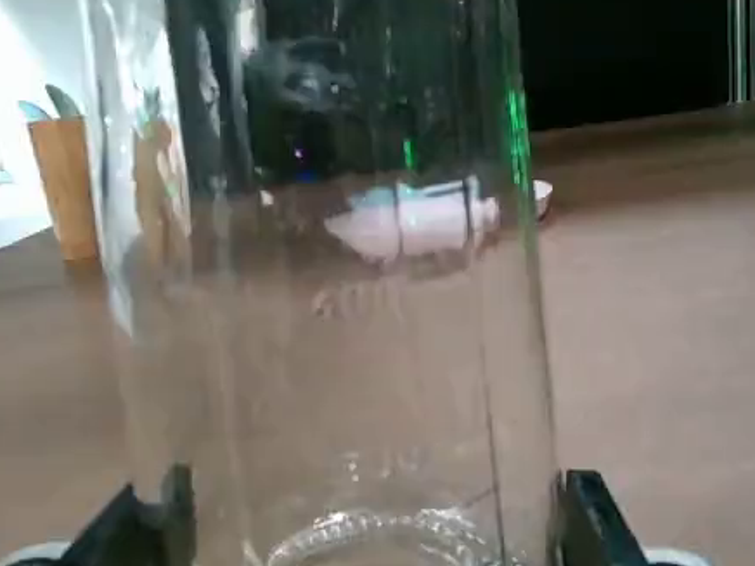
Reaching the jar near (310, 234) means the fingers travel 0.3 in left, 2.4 in up and 1.3 in back.
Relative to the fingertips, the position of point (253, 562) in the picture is lower.
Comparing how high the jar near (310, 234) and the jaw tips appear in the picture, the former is higher.
